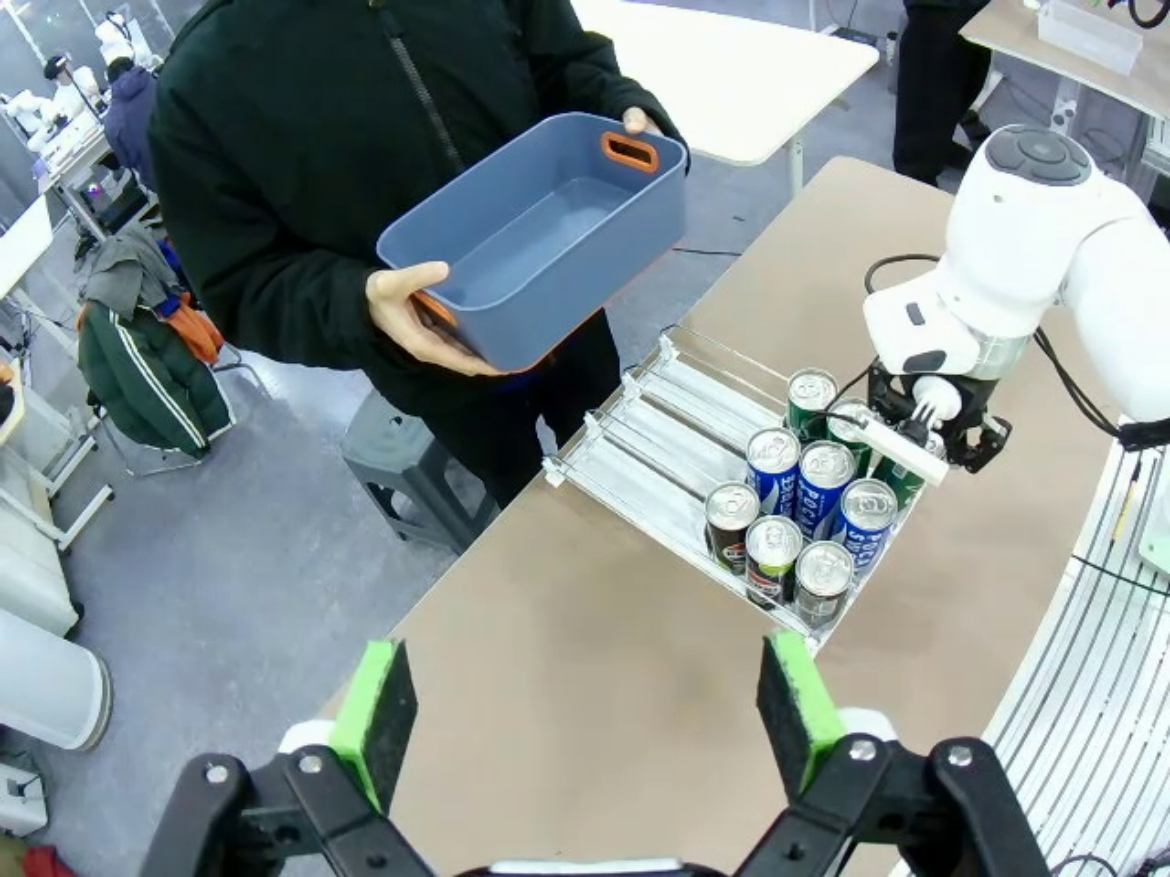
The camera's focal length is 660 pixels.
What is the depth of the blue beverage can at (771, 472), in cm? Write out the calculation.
Real size ≈ 4.6 cm
Edges: (748, 472), (797, 472)
Size in pixels = 797 - 748 = 49 px
Distance from the camera = focal length · real size / size in pixels = 660 · 4.6 / 49 = 62.0 cm
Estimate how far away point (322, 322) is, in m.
0.608
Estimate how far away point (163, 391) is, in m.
1.820
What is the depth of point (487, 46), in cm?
61.6
